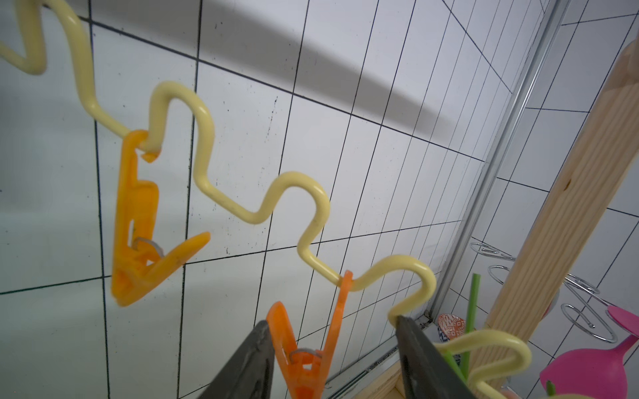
Q1. If I want the fingers aimed exactly at the orange clothespin at [287, 352], how do I shift them without going forward? Report lengths in cm. Answer in JSON. Positive means left and down.
A1. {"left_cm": 1.8, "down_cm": 0.8}

Q2. Find the distance between the orange clothespin at [287, 352] and the camera. Report lengths in cm. Answer in JSON.
A2. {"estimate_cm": 9.4}

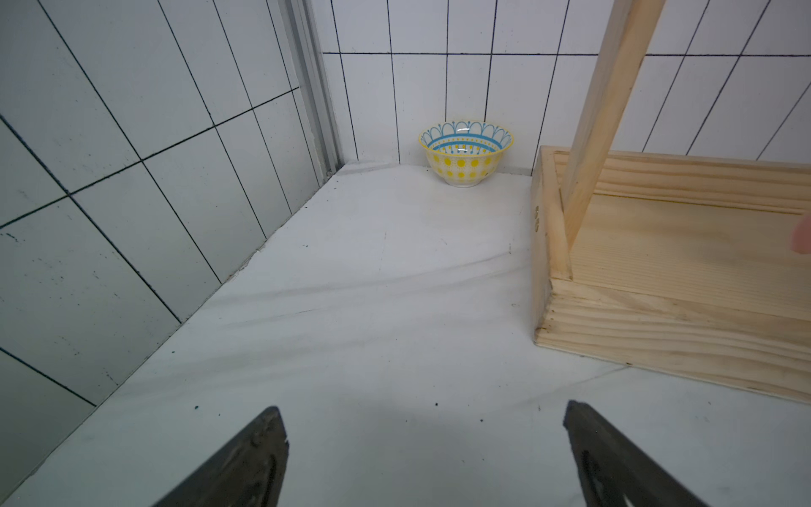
Q3. If I want the fingers aimed exactly at the patterned bowl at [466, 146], how do I shift them without going forward? Report lengths in cm. Answer in JSON. Count left and down as positive.
A3. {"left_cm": -6.5, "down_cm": -3.5}

Q4. Find the distance between the patterned bowl and the camera. Report lengths in cm. Answer in JSON.
A4. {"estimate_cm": 39.2}

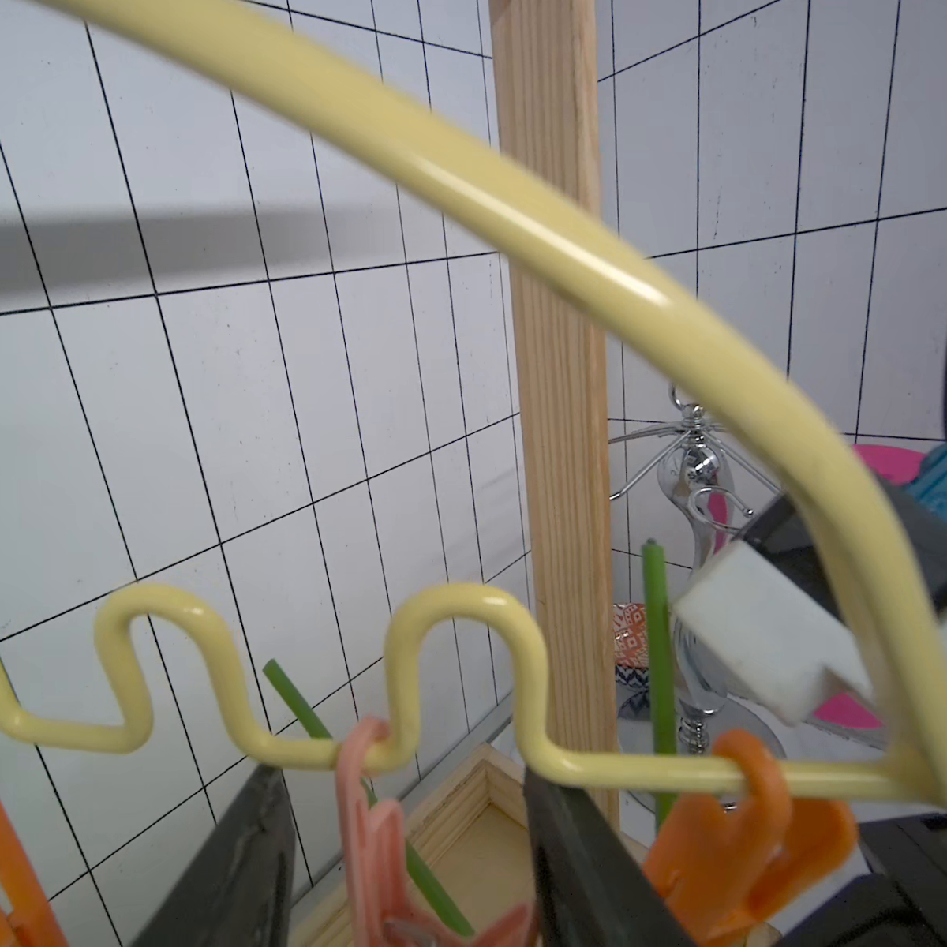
Q5. If I want the fingers aimed exactly at the pink clothespin at [383, 873], how do I shift them without going forward? Report lengths in cm. Answer in JSON. Positive means left and down.
A5. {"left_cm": 0.2, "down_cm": 1.1}

Q6. Find the distance between the orange clothespin at [768, 850] and the camera. Report lengths in cm. Answer in JSON.
A6. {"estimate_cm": 8.0}

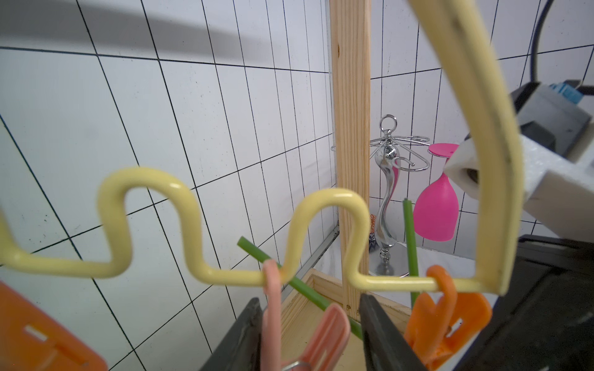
Q7. Find the distance between the pink clothespin at [329, 340] and the camera. Report lengths in cm. Answer in JSON.
A7. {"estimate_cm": 8.2}

